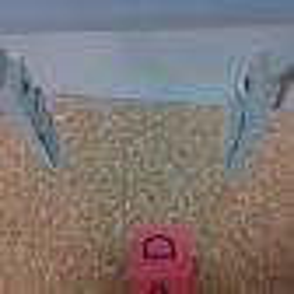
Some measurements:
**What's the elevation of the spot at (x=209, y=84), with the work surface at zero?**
1.6 cm.

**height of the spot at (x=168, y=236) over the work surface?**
3.5 cm.

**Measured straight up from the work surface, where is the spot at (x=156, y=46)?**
4.7 cm.

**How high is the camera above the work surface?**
23.8 cm.

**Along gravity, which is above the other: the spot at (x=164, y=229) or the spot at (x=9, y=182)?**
The spot at (x=164, y=229).

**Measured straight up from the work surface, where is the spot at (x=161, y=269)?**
3.5 cm.

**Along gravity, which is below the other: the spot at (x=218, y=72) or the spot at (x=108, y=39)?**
The spot at (x=218, y=72).

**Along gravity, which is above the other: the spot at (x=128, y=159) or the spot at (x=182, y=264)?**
The spot at (x=182, y=264).

